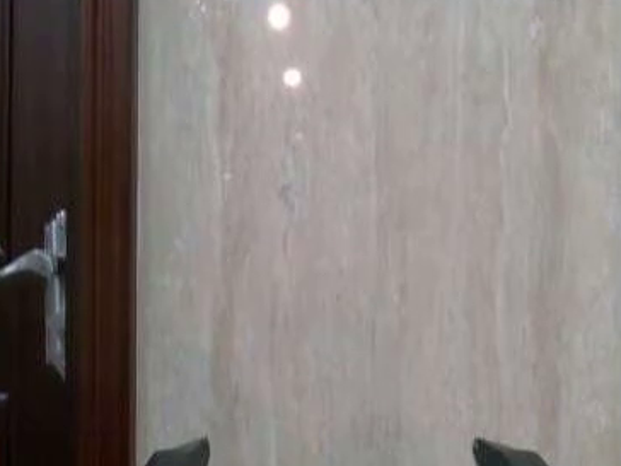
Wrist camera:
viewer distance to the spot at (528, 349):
0.57 metres.
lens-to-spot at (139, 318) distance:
0.57 metres.
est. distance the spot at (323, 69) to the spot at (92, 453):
0.38 metres.
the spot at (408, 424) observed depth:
0.57 metres.
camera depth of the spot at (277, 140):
0.58 metres.
